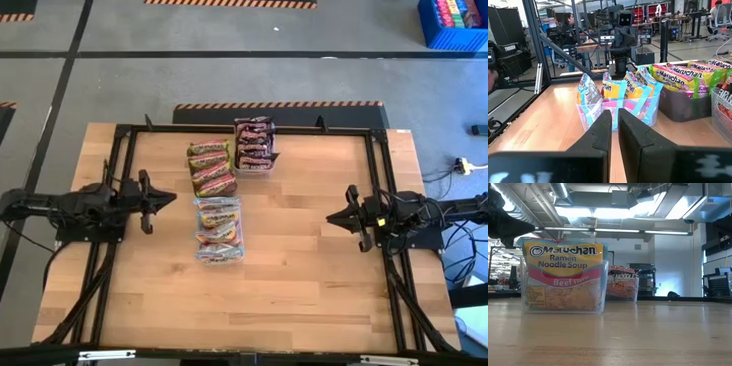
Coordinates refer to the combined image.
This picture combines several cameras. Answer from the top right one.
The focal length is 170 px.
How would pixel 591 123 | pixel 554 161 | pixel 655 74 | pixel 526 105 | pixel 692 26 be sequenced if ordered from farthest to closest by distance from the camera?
pixel 692 26 > pixel 526 105 > pixel 655 74 > pixel 591 123 > pixel 554 161

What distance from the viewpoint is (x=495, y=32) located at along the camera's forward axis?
2839 mm

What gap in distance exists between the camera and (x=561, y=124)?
17.62 inches

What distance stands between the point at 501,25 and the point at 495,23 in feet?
0.459

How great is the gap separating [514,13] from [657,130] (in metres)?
4.312

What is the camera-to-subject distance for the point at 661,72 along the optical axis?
434 millimetres

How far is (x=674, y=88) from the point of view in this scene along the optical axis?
405 mm

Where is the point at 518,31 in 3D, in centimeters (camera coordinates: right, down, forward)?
(-211.1, -138.7, 360.6)

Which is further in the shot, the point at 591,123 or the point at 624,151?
the point at 591,123

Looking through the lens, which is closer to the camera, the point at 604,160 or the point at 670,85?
the point at 604,160

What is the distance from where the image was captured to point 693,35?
15.513ft

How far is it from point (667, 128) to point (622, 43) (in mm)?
316

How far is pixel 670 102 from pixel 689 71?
92 mm

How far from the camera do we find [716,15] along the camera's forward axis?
429.0 cm

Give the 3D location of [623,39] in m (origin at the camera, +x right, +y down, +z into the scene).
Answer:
(0.045, -0.173, 0.554)

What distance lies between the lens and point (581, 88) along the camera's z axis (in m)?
0.384

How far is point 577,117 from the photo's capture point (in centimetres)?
47.5

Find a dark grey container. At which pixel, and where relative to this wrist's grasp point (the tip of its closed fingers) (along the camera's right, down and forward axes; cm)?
(683, 110), offset (16.8, 2.5, 28.7)
